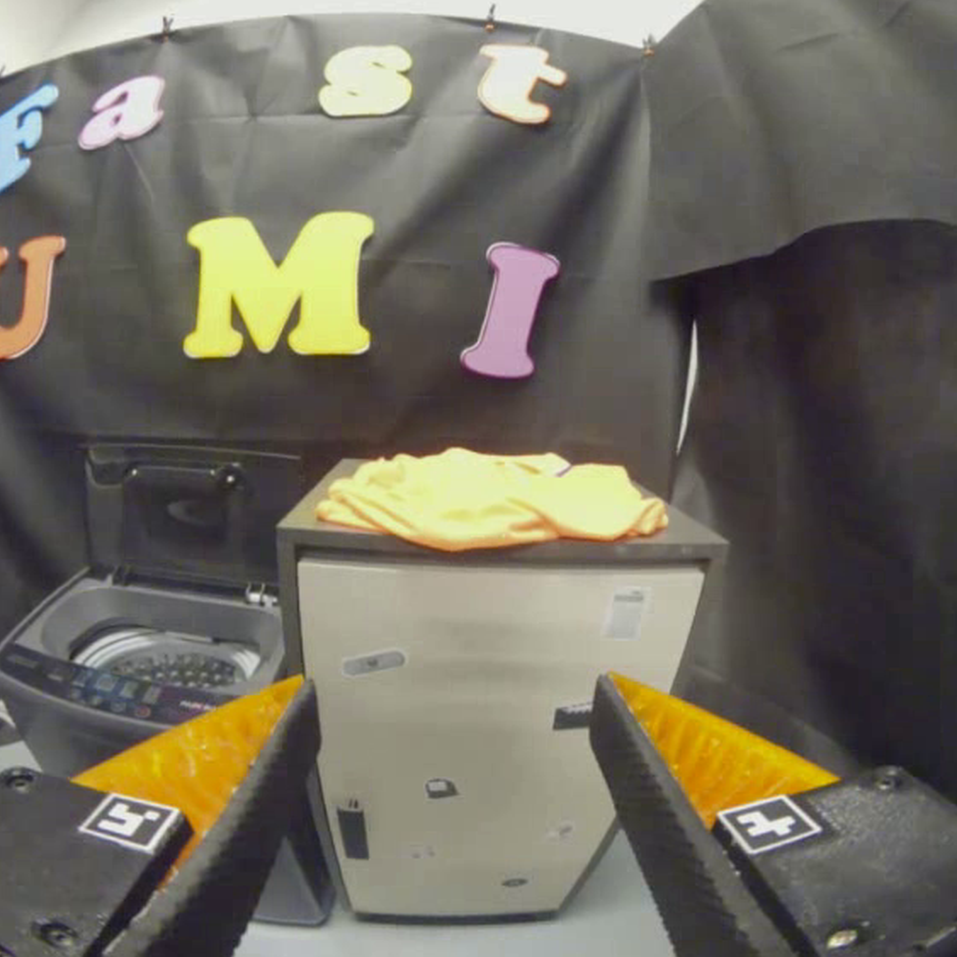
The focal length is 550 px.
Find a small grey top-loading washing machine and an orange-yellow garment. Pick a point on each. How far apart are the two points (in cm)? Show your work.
Small grey top-loading washing machine: pixel (152, 639), depth ≈ 64.4 cm
Orange-yellow garment: pixel (461, 500), depth ≈ 45.0 cm
Gap in the image plane ≈ 50.2 cm
Depth gap = 64.4 - 45.0 = 19.4 cm
Total distance = sqrt(gap in the image plane^2 + depth gap^2) = sqrt(50.2^2 + 19.4^2) = 53.8 cm
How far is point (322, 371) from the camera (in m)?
0.976
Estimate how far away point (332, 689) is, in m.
0.437
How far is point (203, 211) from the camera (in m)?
0.847
